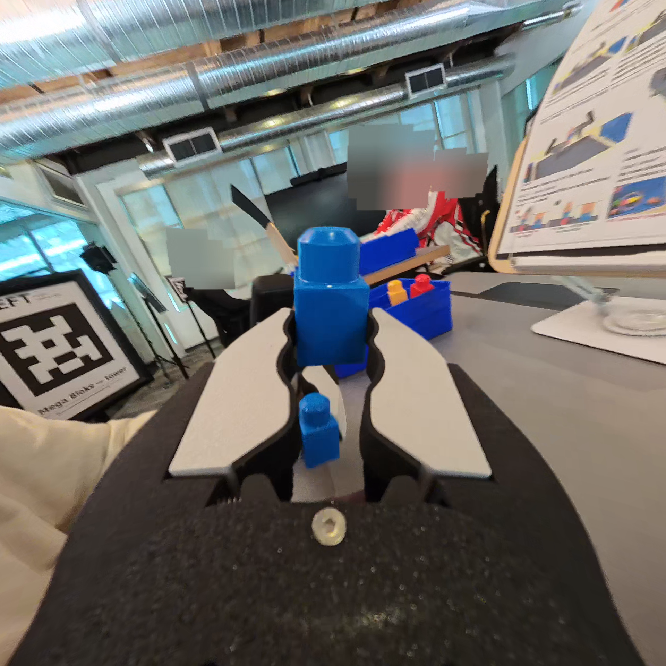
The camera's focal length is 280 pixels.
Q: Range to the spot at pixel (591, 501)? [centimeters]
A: about 22.0 centimeters
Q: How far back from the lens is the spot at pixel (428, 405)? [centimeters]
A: about 7.8 centimeters
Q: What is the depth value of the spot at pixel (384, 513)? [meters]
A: about 0.051 meters
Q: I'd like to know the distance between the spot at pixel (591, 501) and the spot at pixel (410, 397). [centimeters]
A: about 25.6 centimeters
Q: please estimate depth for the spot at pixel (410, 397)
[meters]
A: about 0.080 meters
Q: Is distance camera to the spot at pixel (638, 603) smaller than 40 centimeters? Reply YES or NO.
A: YES
